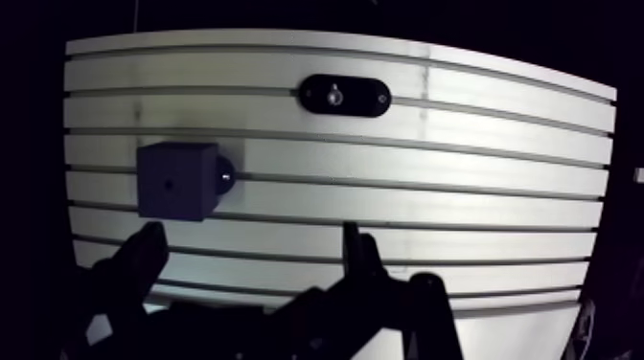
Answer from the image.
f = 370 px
From the lens, the spot at column 161, row 201 is about 36.0 centimeters away.
From the lens, the spot at column 93, row 260 is about 44.5 centimeters away.
From the lens, the spot at column 480, row 56 is about 40.3 centimeters away.
From the lens, the spot at column 616, row 269 is about 113.4 centimeters away.
From the lens, the spot at column 72, row 240 is about 44.1 centimeters away.
